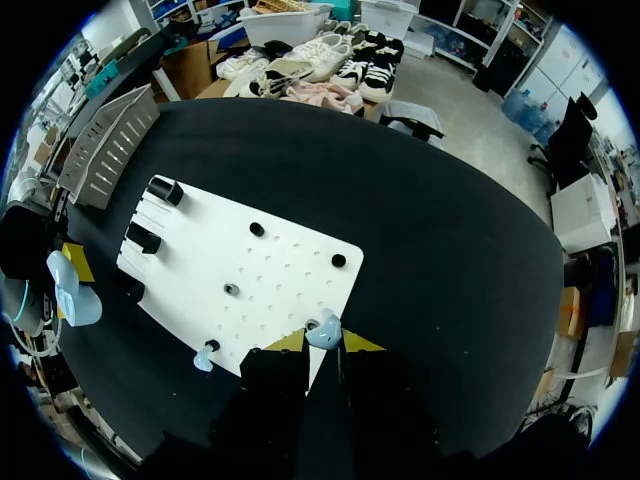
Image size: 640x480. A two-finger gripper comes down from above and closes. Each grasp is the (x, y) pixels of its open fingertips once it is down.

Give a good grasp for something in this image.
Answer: [[171, 213], [191, 185]]

